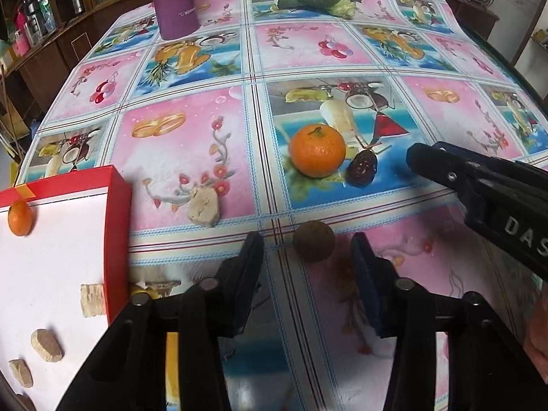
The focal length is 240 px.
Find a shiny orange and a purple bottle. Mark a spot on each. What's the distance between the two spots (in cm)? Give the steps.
Shiny orange: at (317, 149), depth ≈ 14.3 cm
Purple bottle: at (175, 13), depth ≈ 24.2 cm
Gap across the image ≈ 28.0 cm
Depth gap = 24.2 - 14.3 = 9.9 cm
Total distance = √(gap across the image² + depth gap²) = √(28.0² + 9.9²) = 29.7 cm
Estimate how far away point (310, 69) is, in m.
0.232
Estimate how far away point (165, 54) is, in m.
0.247
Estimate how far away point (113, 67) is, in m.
0.233
